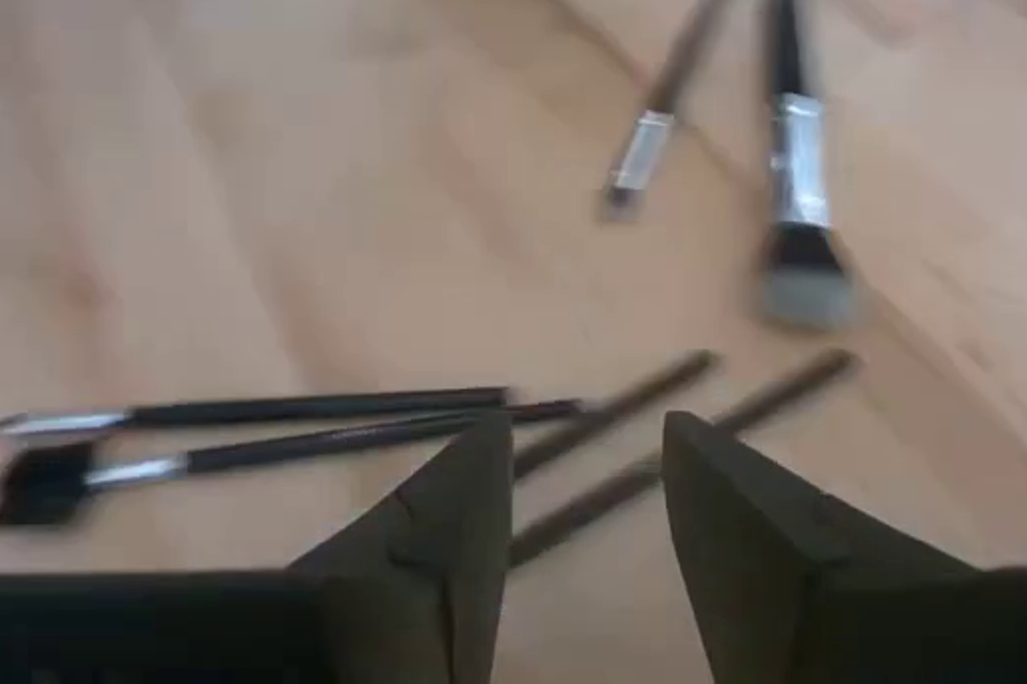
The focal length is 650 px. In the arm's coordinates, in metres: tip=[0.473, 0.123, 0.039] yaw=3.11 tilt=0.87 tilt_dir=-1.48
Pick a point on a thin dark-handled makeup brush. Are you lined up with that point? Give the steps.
Thin dark-handled makeup brush: pixel (52, 477)
Going straight down, the gripper lands at: (609, 507)
Offset right in the image ≈ -0.146 m
Offset up in the image ≈ 0.009 m
Image right, in the arm's axes = (cos(yaw), sin(yaw)) = (cos(3.11), sin(3.11)) = (-1.000, 0.032)
Image up, in the arm's axes = (-sin(yaw), cos(yaw)) = (-0.032, -1.000)
Move = offset right × image right + offset up × image up = -0.146 × (-1.000, 0.032) + 0.009 × (-0.032, -1.000) = (0.146, -0.014) m
New position = tip + move = (0.473, 0.123) + (0.146, -0.014) = (0.619, 0.109) m
Distance to move = √(0.146² + (-0.014)²) = 0.147 m
Lined up (within 0.02 m)? 0.147 ≥ 0.02, so no
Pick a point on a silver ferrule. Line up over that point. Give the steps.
Silver ferrule: pixel (798, 158)
Going straight down, the gripper lands at: (609, 507)
Offset right in the image ≈ 0.059 m
Offset up in the image ≈ 0.096 m
Image right, in the arm's axes = (cos(yaw), sin(yaw)) = (cos(3.11), sin(3.11)) = (-1.000, 0.032)
Image up, in the arm's axes = (-sin(yaw), cos(yaw)) = (-0.032, -1.000)
Move = offset right × image right + offset up × image up = 0.059 × (-1.000, 0.032) + 0.096 × (-0.032, -1.000) = (-0.062, -0.094) m
New position = tip + move = (0.473, 0.123) + (-0.062, -0.094) = (0.411, 0.029) m
Distance to move = √((-0.062)² + (-0.094)²) = 0.113 m
Lined up before moving (within 0.02 m)? 0.113 ≥ 0.02, so no
